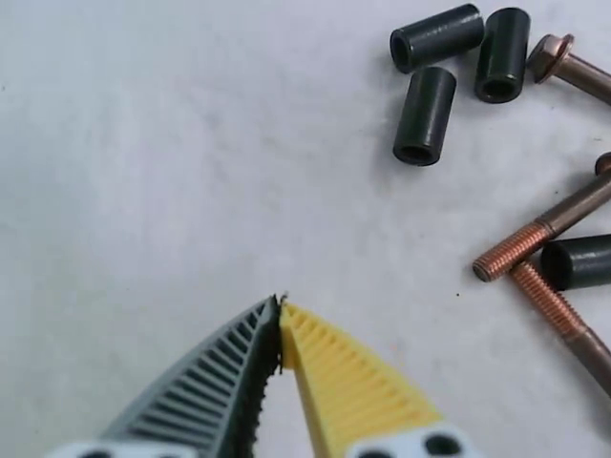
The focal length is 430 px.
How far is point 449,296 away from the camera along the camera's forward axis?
16.1 centimetres

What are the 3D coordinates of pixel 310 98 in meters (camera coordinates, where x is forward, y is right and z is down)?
(0.190, 0.002, -0.058)

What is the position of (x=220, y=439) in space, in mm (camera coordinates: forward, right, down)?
(81, -16, 39)

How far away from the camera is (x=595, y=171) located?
175 mm

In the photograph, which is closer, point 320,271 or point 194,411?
point 194,411

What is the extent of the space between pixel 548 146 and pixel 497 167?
24mm

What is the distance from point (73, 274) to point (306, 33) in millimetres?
144

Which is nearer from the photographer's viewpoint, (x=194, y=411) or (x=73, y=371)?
(x=194, y=411)

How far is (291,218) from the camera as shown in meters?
0.17

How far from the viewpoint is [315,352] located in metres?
0.11

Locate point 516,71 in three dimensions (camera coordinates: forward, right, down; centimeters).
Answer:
(17.8, 8.6, -6.6)

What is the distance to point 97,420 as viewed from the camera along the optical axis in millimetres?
150

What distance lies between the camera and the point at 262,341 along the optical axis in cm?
11.3

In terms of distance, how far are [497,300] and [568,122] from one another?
0.279 ft

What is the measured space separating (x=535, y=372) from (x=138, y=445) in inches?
5.32

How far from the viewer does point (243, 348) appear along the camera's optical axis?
0.11 meters

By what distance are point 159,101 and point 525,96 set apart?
158 mm

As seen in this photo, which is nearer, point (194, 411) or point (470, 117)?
point (194, 411)

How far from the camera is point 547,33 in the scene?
0.630 feet

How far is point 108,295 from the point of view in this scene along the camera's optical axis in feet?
0.53

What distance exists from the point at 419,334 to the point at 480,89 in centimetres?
10.6
